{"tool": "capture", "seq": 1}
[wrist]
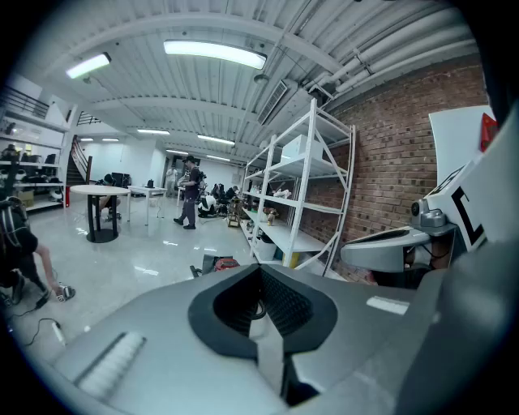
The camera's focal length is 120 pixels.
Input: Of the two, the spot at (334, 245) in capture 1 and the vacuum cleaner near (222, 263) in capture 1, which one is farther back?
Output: The spot at (334, 245) in capture 1.
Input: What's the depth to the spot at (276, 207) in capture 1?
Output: Estimated at 2.64 m.
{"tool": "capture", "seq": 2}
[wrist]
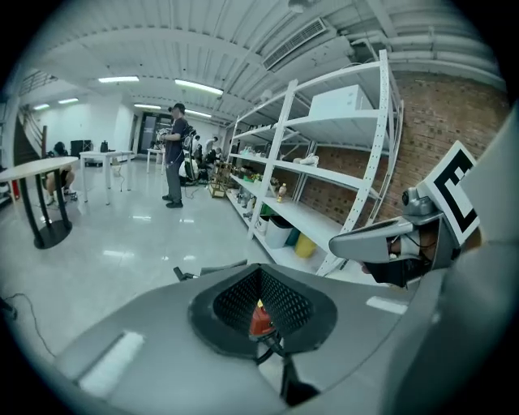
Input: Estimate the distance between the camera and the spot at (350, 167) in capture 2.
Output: It's about 1.11 m away.
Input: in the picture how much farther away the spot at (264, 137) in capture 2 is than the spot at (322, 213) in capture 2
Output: It's 0.63 m farther away.
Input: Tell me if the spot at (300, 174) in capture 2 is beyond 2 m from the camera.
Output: Nope
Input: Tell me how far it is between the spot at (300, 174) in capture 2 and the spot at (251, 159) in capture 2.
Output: Around 0.73 m, point to point.
